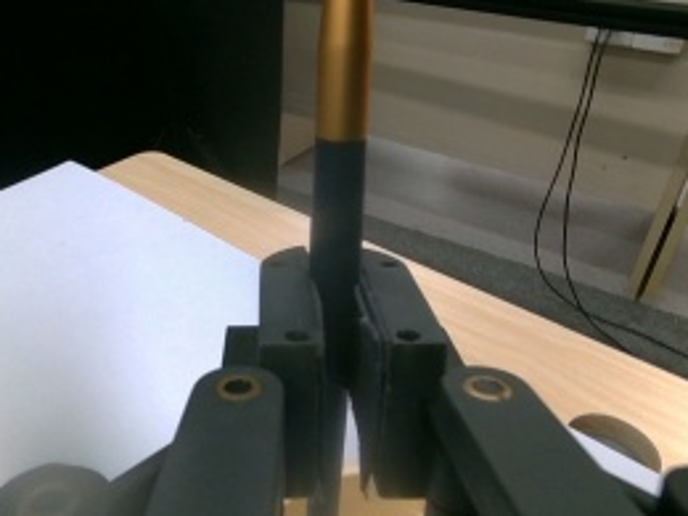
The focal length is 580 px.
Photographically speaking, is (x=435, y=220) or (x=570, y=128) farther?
(x=435, y=220)

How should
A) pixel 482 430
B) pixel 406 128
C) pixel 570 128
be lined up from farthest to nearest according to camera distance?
pixel 406 128 → pixel 570 128 → pixel 482 430

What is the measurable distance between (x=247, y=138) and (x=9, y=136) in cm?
57.9

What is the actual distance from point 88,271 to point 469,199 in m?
1.473

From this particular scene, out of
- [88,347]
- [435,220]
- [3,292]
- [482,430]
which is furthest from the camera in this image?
[435,220]

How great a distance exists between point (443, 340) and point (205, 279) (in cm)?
37.1

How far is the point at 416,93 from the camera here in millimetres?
1533

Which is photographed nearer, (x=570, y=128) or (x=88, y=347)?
(x=88, y=347)

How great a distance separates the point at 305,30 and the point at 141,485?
5.533 ft

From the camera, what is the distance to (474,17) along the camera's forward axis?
1354 millimetres

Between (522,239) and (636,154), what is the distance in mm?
450

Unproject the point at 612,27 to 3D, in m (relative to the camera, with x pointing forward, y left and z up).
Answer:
(0.890, -0.390, 0.338)

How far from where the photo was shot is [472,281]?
1.655 meters

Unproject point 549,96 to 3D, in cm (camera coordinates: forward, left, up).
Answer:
(135.3, -45.6, 36.4)

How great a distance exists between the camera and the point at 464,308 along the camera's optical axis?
0.446m

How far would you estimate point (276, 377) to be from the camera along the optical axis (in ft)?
0.235

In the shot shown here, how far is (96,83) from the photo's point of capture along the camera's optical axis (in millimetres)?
958

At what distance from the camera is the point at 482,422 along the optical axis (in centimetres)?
6.5

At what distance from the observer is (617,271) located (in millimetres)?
1570

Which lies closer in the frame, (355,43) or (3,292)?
(355,43)

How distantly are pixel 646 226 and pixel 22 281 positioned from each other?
1.436m

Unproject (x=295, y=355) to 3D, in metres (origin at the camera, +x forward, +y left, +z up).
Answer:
(0.077, 0.007, -0.013)

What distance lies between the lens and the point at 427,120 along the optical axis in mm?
1555
